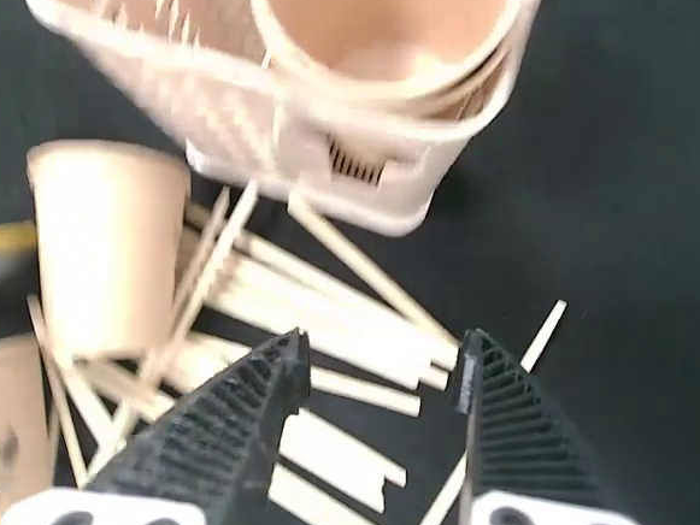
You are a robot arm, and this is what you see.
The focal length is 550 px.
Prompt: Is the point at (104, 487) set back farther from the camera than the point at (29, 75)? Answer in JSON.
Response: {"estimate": false}

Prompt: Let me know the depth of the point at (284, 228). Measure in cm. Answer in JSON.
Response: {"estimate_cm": 30.2}

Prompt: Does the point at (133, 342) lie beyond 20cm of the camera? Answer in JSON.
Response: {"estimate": true}

